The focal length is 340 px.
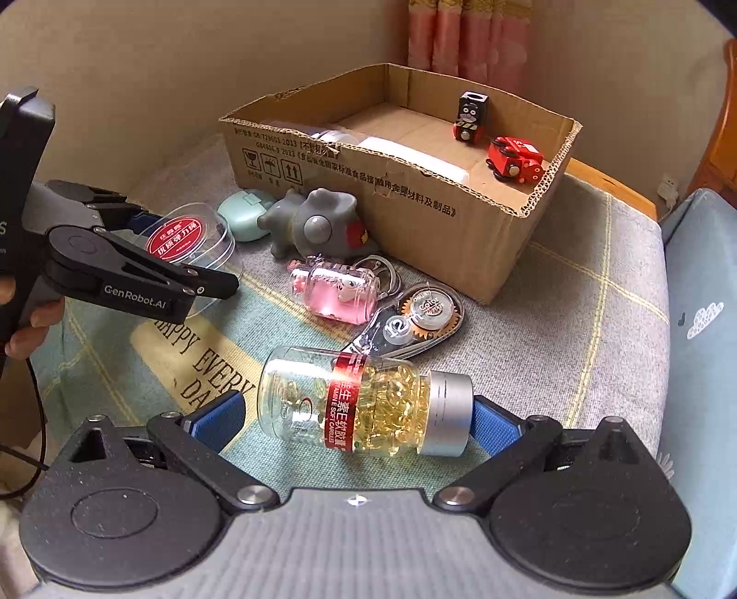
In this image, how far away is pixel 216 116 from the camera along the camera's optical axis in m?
0.389

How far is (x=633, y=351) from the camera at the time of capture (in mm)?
187

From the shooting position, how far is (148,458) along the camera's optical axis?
7.9cm

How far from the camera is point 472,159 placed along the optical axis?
11.90 inches

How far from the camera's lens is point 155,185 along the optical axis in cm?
32.9

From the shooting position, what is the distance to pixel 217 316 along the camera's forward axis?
0.219m

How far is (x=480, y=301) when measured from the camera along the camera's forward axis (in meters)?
0.209

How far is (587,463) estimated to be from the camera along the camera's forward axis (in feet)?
0.189

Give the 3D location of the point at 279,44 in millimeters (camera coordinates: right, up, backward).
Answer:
(-117, 415, -394)

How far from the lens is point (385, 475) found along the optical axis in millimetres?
158

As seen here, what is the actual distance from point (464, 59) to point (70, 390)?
866mm

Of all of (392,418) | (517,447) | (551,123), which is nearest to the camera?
(517,447)

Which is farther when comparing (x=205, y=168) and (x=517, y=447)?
(x=205, y=168)

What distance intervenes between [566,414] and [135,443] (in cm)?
20.7

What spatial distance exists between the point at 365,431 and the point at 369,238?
0.140 m

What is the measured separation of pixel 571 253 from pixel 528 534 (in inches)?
10.53

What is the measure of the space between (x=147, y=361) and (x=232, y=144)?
0.188 meters

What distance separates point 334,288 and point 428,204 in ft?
0.234

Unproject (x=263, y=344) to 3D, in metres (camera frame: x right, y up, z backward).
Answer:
(-0.057, -0.017, -0.205)

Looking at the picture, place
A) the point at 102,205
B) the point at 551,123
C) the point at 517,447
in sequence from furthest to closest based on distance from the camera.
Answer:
the point at 551,123, the point at 102,205, the point at 517,447

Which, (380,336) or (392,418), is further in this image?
(380,336)

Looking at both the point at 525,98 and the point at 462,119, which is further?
the point at 525,98

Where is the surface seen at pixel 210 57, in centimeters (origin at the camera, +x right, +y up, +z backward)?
(-19.0, 33.9, -32.3)
